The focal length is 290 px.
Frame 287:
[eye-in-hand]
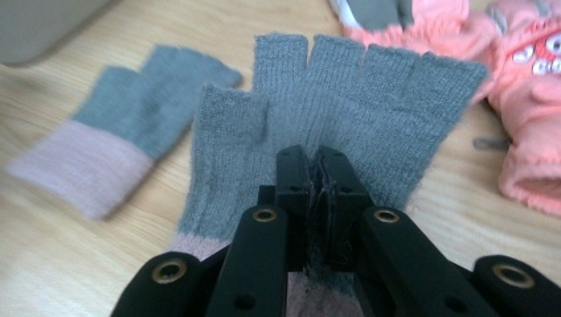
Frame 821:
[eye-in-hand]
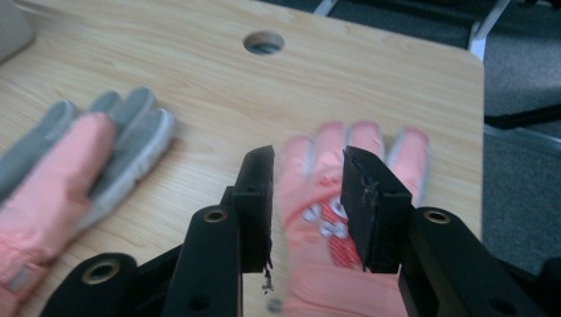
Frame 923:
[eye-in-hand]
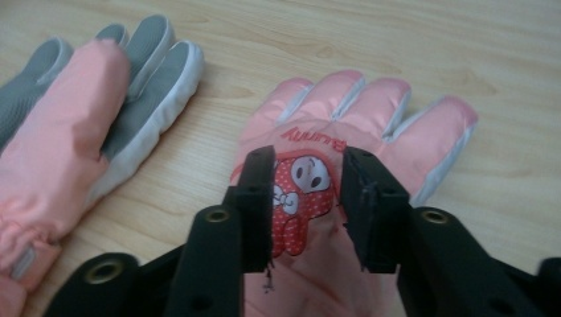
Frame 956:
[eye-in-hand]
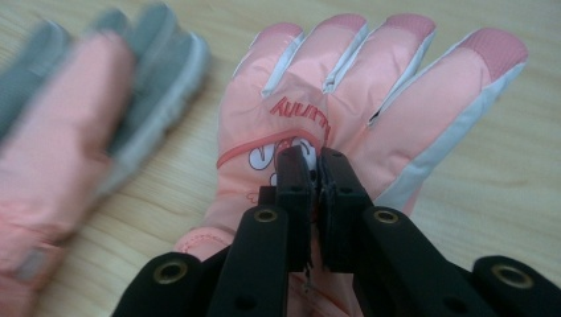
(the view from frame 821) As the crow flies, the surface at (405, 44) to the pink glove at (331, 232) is 28 cm.
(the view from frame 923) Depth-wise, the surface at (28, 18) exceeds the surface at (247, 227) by 17 cm.
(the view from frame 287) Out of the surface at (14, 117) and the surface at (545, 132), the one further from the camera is the surface at (14, 117).
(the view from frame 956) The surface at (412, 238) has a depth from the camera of 6 cm.
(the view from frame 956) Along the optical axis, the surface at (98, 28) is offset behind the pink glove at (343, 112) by 8 cm.
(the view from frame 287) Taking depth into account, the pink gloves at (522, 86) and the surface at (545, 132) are 4 cm apart.
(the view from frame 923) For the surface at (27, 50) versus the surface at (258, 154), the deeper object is the surface at (27, 50).
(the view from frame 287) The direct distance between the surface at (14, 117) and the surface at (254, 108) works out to 25 cm.
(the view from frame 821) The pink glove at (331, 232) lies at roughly 18 cm from the camera.
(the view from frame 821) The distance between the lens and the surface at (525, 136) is 102 cm.
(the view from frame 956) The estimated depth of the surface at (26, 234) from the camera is 12 cm.
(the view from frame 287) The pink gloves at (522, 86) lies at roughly 18 cm from the camera.
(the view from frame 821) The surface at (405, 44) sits 35 cm from the camera.
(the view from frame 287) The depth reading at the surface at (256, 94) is 11 cm.
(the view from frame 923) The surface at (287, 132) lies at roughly 13 cm from the camera.
